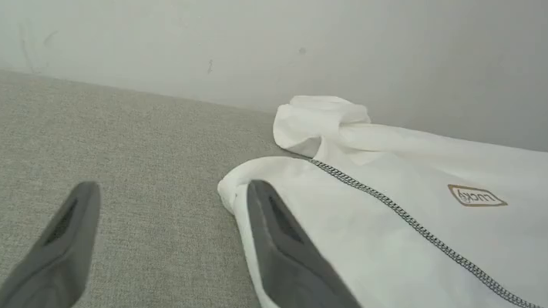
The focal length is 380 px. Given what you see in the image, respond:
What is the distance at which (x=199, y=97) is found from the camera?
0.569 metres

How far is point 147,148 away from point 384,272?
0.592 ft

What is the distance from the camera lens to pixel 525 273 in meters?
0.284

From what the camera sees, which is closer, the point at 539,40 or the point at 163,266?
the point at 163,266

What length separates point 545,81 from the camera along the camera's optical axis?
687mm

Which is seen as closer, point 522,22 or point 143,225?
point 143,225

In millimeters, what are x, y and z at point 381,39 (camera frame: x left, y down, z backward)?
(-149, -163, -579)

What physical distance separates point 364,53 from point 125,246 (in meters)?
0.481

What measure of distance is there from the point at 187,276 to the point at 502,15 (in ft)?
1.959

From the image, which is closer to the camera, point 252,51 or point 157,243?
point 157,243

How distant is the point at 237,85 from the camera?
1.876ft

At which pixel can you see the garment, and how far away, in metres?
[467, 271], 0.267 metres

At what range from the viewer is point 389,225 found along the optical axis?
26.8cm

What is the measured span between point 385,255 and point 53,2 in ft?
1.551

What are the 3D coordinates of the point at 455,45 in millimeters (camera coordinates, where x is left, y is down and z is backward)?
(-259, -158, -613)

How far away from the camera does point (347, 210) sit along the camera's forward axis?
0.270 metres

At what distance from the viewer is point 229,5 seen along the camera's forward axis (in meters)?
0.498

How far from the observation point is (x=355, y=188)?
0.946 ft
